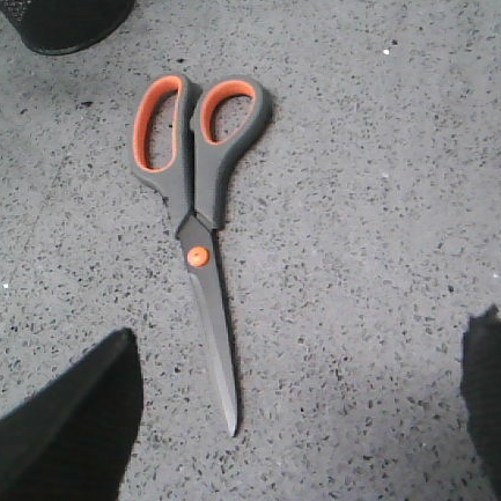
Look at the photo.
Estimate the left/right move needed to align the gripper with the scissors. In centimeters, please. That's 5.6 cm to the left.
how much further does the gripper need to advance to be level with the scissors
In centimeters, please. That'd be 17.6 cm.
